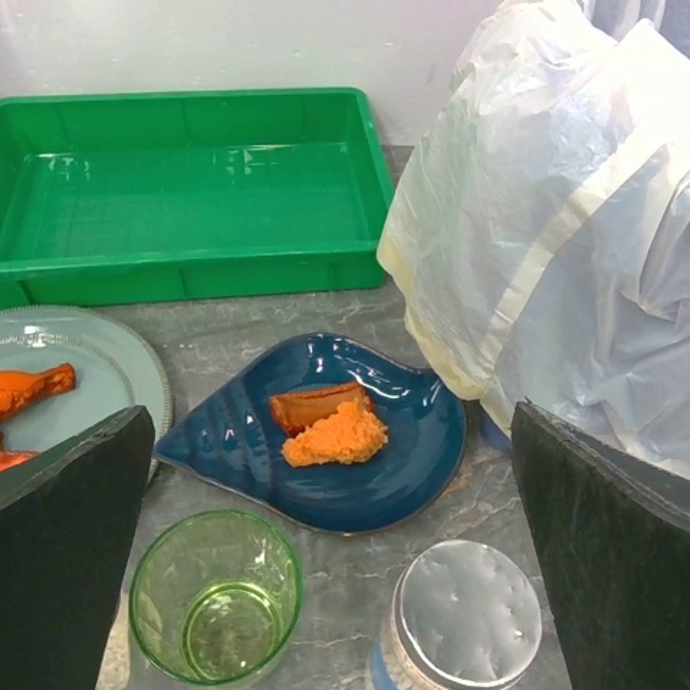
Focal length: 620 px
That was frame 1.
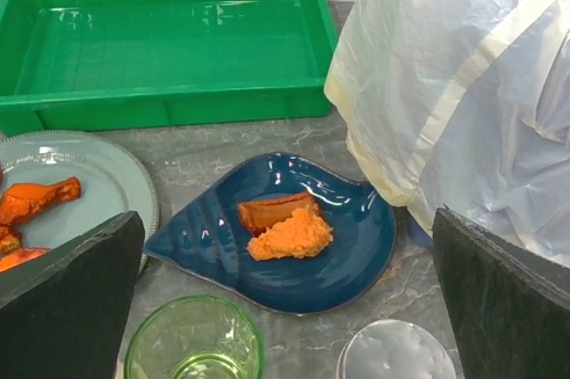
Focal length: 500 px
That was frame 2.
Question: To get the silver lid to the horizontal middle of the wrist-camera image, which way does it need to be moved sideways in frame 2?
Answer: Left.

